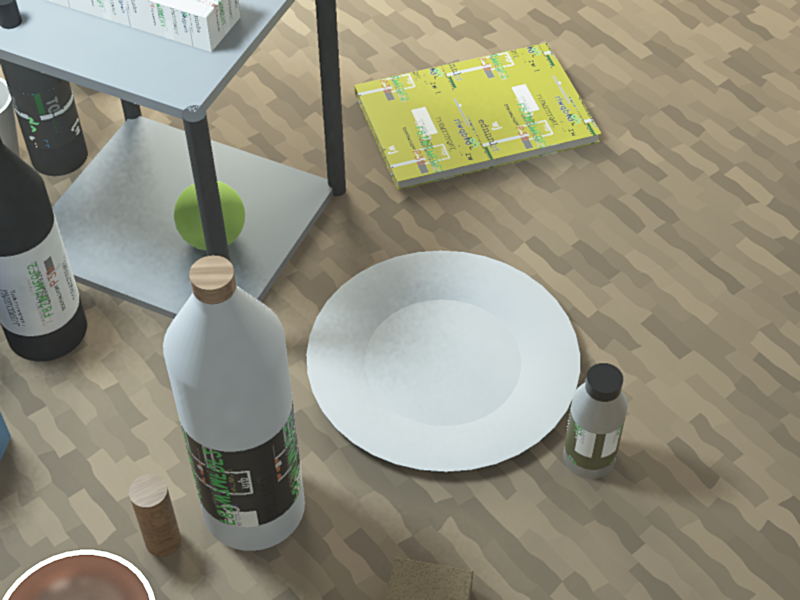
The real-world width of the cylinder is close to 2.9 centimeters.
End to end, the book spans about 23.0 centimeters.
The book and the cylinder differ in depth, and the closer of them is the cylinder.
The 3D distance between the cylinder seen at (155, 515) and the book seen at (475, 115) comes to 59.0 centimeters.
